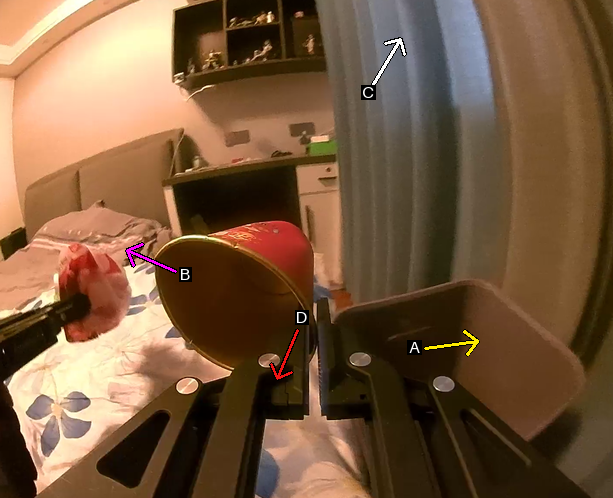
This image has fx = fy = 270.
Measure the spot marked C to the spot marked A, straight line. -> approximately 0.644 meters
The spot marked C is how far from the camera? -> approximately 0.455 meters
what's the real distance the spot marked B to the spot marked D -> approximately 1.350 meters
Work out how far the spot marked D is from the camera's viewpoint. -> approximately 0.078 meters
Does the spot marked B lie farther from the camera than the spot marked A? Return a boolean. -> true
